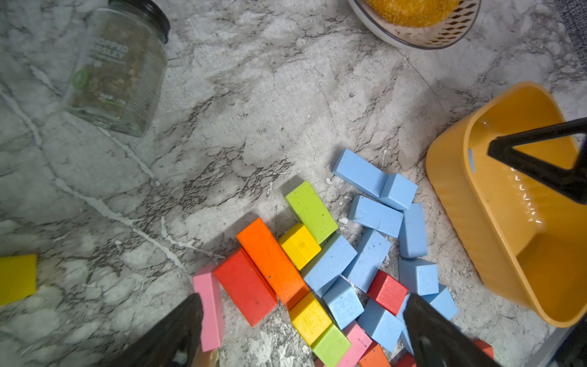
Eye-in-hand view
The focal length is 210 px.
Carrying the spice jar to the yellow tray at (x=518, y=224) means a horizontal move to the right in the frame.
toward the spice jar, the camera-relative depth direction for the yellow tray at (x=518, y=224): closer
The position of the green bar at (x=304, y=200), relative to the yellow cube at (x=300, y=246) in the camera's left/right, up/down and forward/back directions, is 0.2 inches right, 1.5 inches up and 0.7 inches forward.
